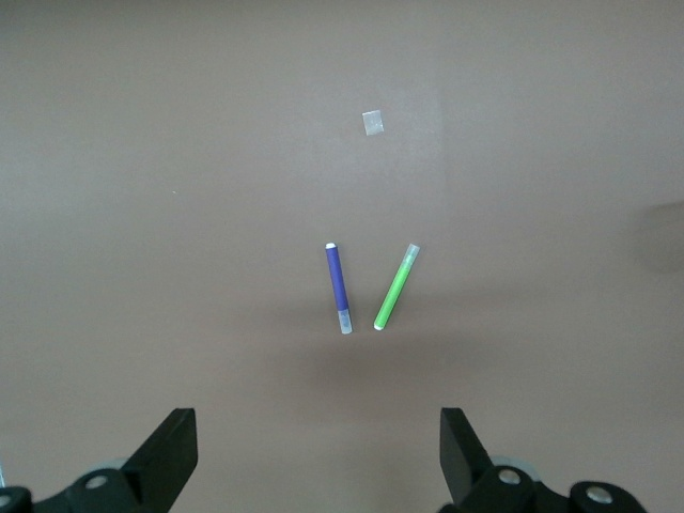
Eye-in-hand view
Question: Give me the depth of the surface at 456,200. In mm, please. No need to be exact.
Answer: Around 560 millimetres.

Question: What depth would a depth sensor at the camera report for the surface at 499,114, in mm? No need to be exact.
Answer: Around 535 millimetres.

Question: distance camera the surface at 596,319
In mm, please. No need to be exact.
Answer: Around 568 millimetres.

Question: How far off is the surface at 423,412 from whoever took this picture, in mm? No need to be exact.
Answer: Around 614 millimetres.

